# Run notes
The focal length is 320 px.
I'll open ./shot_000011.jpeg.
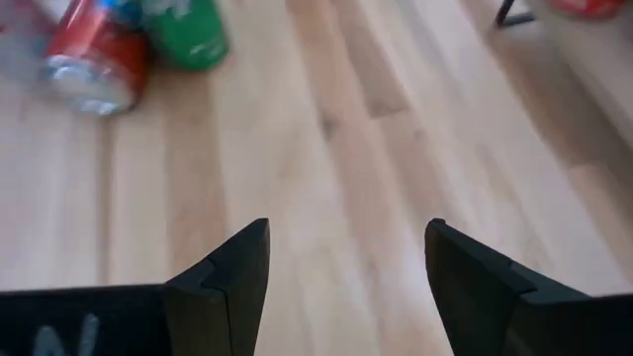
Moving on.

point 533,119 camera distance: 26.6 cm.
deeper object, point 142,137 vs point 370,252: Point 142,137.
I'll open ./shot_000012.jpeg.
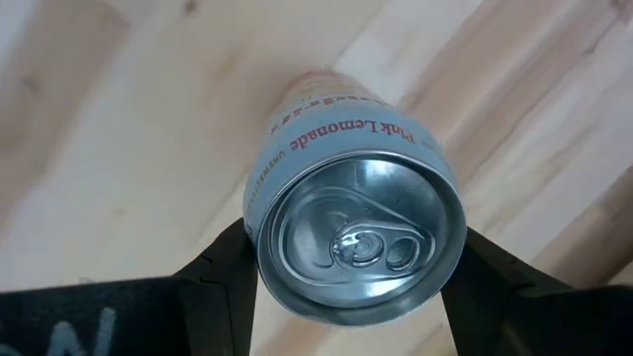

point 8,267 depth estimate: 18.9 cm.
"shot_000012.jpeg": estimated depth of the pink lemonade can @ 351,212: 8.3 cm.
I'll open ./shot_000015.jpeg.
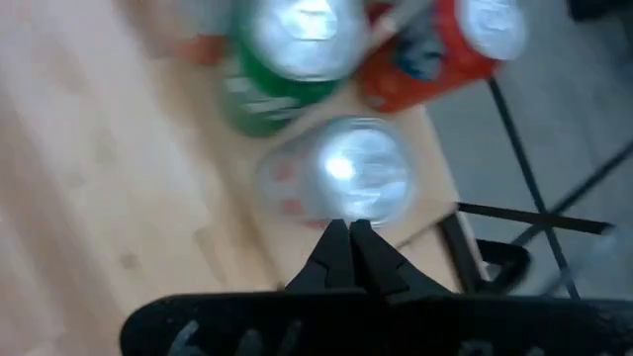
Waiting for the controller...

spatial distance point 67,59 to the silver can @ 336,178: 24.2 cm.
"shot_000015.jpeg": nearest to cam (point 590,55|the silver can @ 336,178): The silver can @ 336,178.
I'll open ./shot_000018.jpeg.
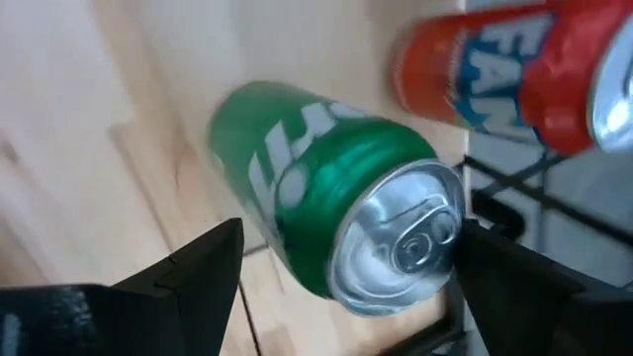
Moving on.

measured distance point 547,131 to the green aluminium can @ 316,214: 10.5 cm.
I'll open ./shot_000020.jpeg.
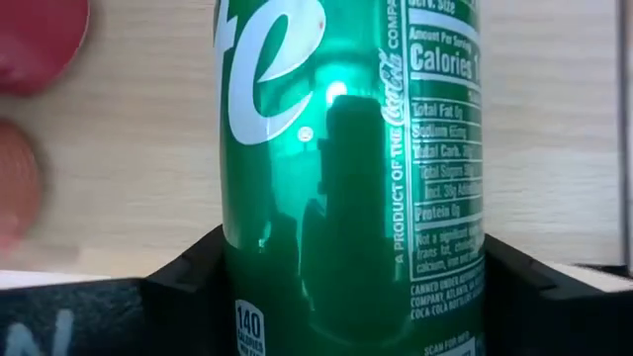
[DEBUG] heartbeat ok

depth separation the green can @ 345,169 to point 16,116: 7.0 cm.
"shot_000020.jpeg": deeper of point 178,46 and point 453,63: Point 178,46.
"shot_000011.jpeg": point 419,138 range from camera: 26.4 cm.
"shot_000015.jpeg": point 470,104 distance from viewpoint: 159.3 cm.
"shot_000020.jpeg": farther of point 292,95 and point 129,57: Point 129,57.
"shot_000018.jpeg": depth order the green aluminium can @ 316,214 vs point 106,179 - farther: Point 106,179.
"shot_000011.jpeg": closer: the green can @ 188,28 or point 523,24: The green can @ 188,28.
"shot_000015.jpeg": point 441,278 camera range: 37.3 cm.
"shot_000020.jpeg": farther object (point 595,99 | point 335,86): Point 595,99.
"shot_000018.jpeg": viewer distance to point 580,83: 11.2 cm.
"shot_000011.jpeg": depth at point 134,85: 26.7 cm.
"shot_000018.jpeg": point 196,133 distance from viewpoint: 22.2 cm.
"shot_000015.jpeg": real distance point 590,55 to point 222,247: 273.6 cm.
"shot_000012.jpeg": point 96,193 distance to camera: 18.3 cm.
